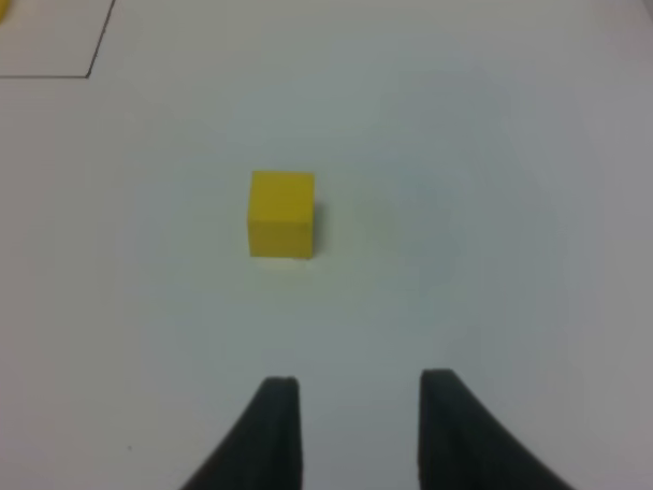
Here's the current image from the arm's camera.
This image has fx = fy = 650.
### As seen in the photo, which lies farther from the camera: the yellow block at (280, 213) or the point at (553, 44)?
the point at (553, 44)

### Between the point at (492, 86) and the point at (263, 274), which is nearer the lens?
the point at (263, 274)

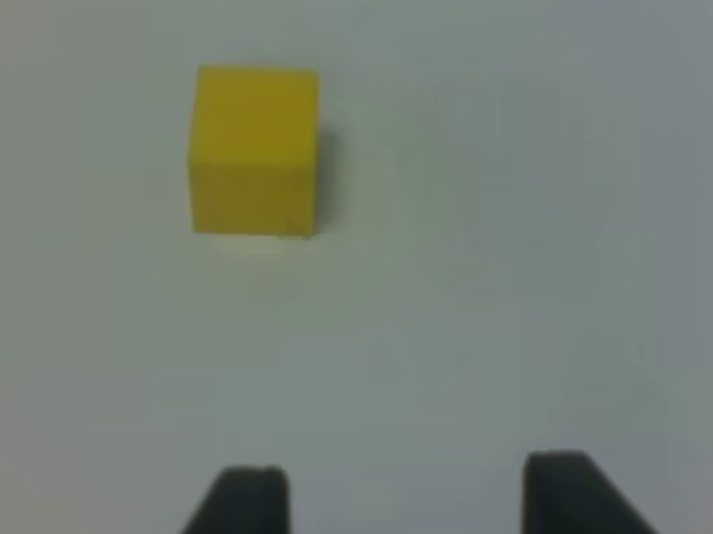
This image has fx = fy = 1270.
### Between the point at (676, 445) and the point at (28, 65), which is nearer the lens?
the point at (676, 445)

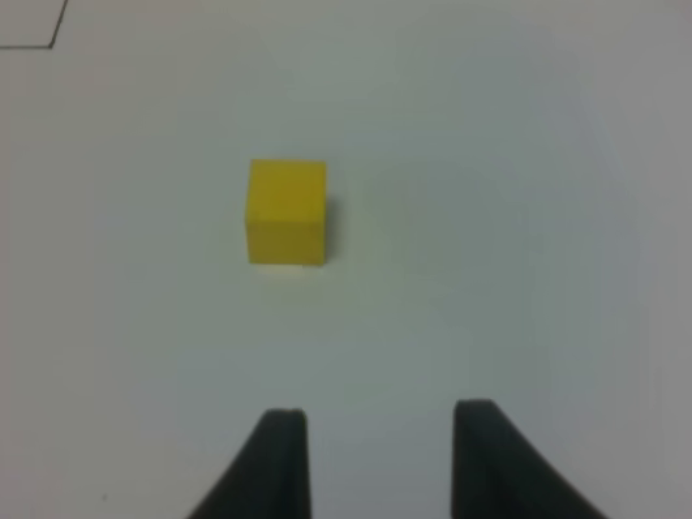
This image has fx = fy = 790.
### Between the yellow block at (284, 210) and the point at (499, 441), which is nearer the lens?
the point at (499, 441)

